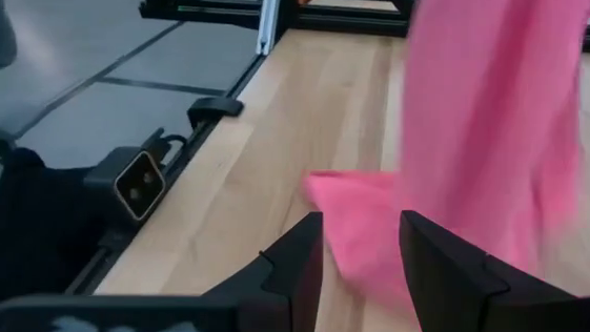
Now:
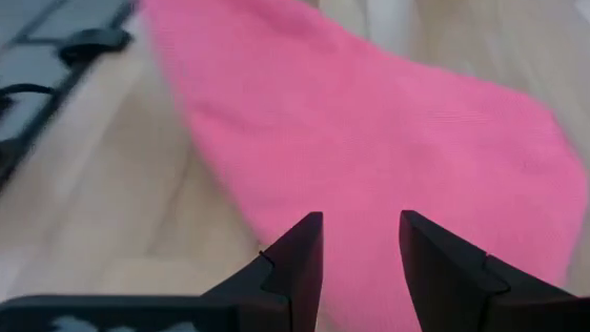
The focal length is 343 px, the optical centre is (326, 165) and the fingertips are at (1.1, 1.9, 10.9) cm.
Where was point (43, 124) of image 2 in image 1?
[182, 165]
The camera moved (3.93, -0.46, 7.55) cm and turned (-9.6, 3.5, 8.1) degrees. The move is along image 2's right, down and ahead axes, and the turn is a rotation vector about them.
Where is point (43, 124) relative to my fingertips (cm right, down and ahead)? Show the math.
In image 1: (182, 165)
Lens distortion: small
Without the rotation = (182, 165) rotated by (9.6, -3.5, -8.1) degrees = (153, 129)
Disparity in x = 153 - 43 = 110 px
Pixels from centre = 153 - 326 = -173 px
Depth = (focal length · move right - pixels from centre · move ahead) / disparity = (343 · 3.93 - (-173) · 7.55) / 110 = (1347.99 - (-1306.15)) / 110 = 2654.14 / 110 = 24.1 cm
Right of the camera ≈ -20.2 cm
Down from the camera ≈ -3.0 cm
Offset = (right, down, depth) - fingertips = (-20.2, -3.0, 24.1) - (1.1, 1.9, 10.9) = (-21.3, -4.9, 13.2) cm
If I closed now, would that point be between the fingertips? no
